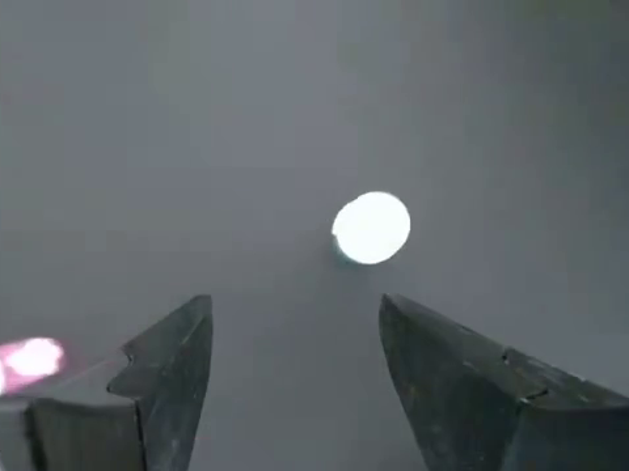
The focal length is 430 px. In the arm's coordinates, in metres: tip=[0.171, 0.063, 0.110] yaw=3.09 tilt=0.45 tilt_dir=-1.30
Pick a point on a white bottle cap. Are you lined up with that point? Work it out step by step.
White bottle cap: pixel (371, 228)
Going straight down, the gripper lands at: (308, 286)
Gap right in the picture ~ 0.028 m
Gap up in the picture ~ 0.026 m
Picture right, in the arm's axes = (cos(yaw), sin(yaw)) = (cos(3.09), sin(3.09)) = (-0.999, 0.052)
Picture up, in the arm's axes = (-sin(yaw), cos(yaw)) = (-0.052, -0.999)
Move = gap right * picture right + gap up * picture up = 0.028 * (-0.999, 0.052) + 0.026 * (-0.052, -0.999) = (-0.029, -0.025) m
Target = tip + move = (0.171, 0.063) + (-0.029, -0.025) = (0.142, 0.038) m
Length of the move = sqrt((-0.029)**2 + (-0.025)**2) = 0.038 m
Lined up (within 0.02 m)? 0.038 >= 0.02, so no
